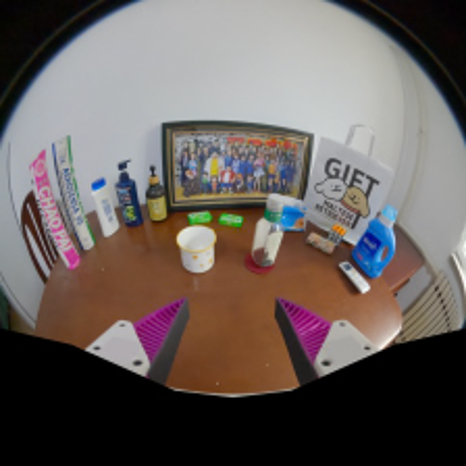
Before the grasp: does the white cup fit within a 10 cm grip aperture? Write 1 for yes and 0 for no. 1
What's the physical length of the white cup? I'd say 12.5 cm.
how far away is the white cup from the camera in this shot The camera is 40.5 cm from the white cup.
